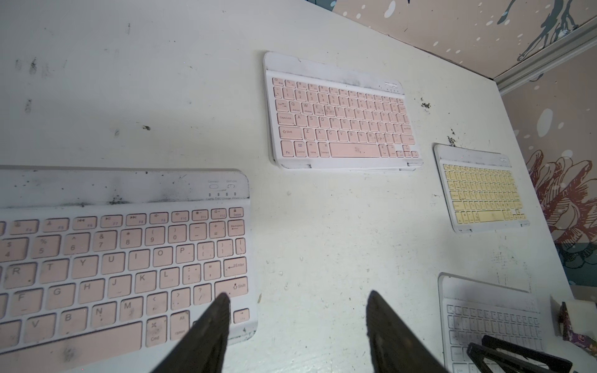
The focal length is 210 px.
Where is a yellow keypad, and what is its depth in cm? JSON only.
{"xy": [481, 190], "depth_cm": 39.3}
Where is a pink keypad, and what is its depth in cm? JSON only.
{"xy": [113, 258], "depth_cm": 16.2}
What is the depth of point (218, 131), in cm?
22.6
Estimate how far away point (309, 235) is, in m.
0.235
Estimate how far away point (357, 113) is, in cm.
30.1
